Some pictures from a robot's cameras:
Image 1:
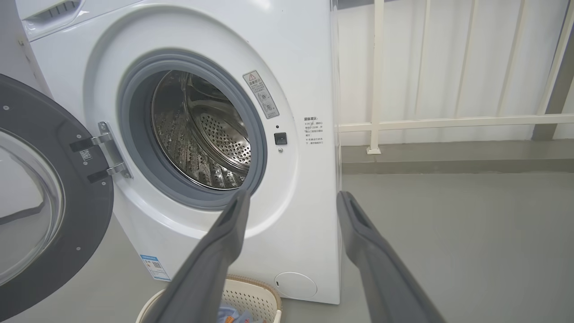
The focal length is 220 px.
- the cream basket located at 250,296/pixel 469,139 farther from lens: Pixel 469,139
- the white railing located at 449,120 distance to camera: 95.7cm
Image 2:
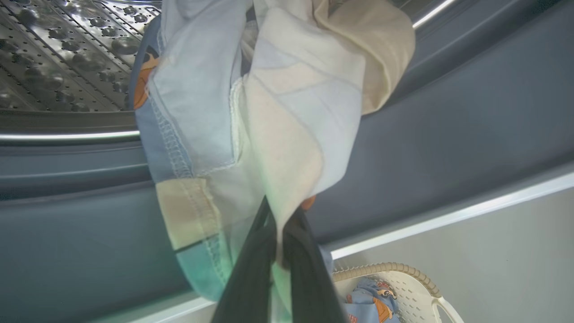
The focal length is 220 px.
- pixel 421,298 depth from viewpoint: 26.3cm
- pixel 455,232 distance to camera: 39.3cm
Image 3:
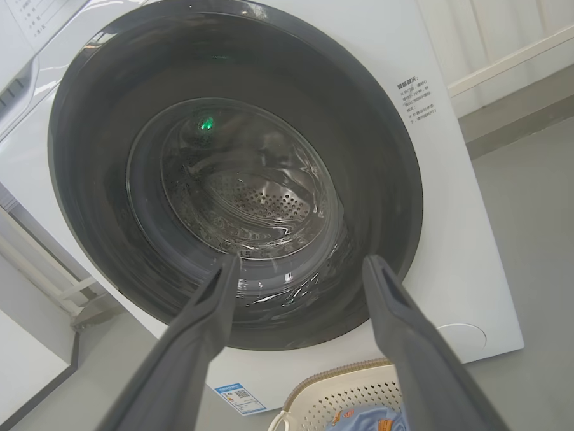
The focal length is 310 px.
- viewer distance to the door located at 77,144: 36.2cm
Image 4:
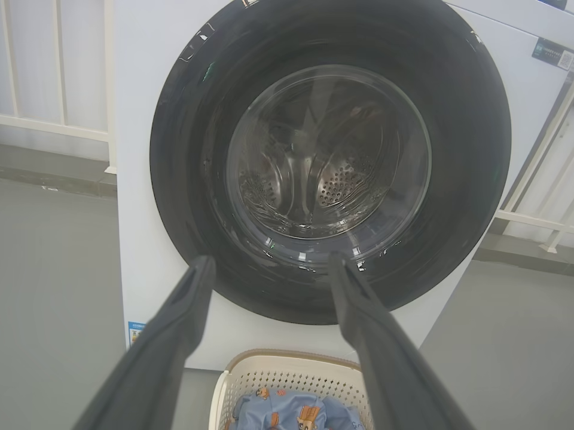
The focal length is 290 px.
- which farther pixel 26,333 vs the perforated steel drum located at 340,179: Pixel 26,333
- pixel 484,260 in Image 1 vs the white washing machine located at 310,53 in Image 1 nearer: The white washing machine located at 310,53 in Image 1
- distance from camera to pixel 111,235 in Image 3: 43.3cm
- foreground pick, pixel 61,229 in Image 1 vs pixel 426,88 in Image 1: Pixel 61,229 in Image 1
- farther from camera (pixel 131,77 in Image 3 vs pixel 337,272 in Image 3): Pixel 337,272 in Image 3
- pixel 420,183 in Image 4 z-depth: 42.2cm
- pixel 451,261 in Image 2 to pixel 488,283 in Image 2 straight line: 7.6cm
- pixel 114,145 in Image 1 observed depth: 46.0cm
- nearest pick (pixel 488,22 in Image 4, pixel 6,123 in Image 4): Pixel 488,22 in Image 4
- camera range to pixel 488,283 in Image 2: 36.6cm
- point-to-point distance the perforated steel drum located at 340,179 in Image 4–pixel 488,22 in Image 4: 26.5cm
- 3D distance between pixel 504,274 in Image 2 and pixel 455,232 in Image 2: 11.1cm
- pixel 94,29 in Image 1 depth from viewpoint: 34.7cm
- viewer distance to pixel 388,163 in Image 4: 43.9cm
